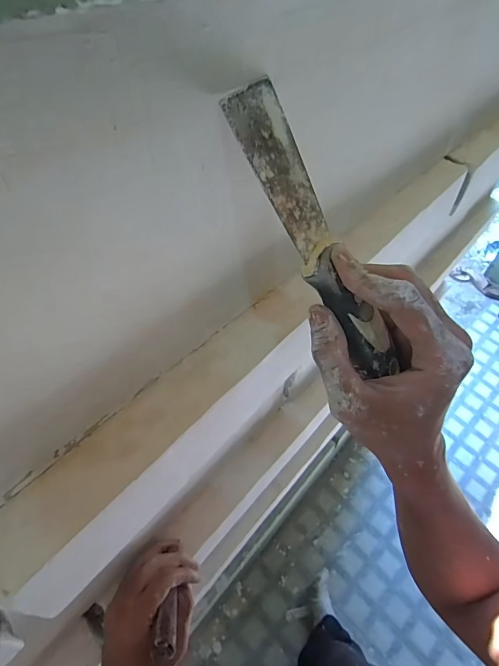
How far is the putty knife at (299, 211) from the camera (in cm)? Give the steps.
Opposite edges: (243, 88), (380, 377)
Actual size across the line of sight ≈ 17.7 cm
Apparent size = √((380 − 243)² + (377 − 88)²) = 320 px
Focal length ≈ 390 px
Depth = focal length × actual size ÷ apparent size = 390 × 17.7 ÷ 320 = 21.6 cm
